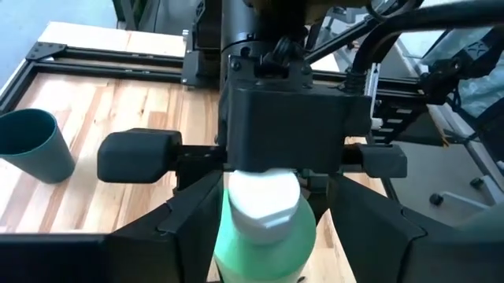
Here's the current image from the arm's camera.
Across and up/down, how far is the bottle from where the TCP is pointing in centimeters?

Shift 0.5 cm to the left and 0.7 cm down.

L/R offset to the white cap at pixel [264, 192] from the tips in centimeters?

Something like 0.6 cm to the left.

